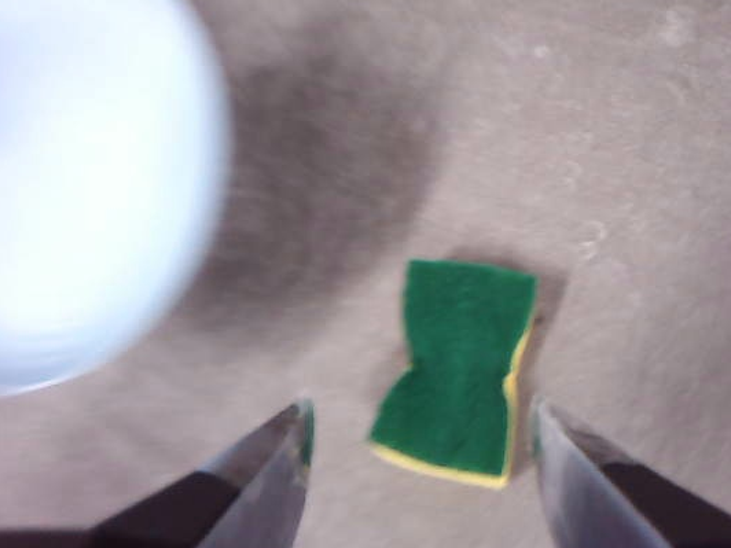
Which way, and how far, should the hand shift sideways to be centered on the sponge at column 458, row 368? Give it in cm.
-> 1.6 cm to the right.
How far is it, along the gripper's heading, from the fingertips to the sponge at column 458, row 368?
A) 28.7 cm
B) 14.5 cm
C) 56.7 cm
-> B
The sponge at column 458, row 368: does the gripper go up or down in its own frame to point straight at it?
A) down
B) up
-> A
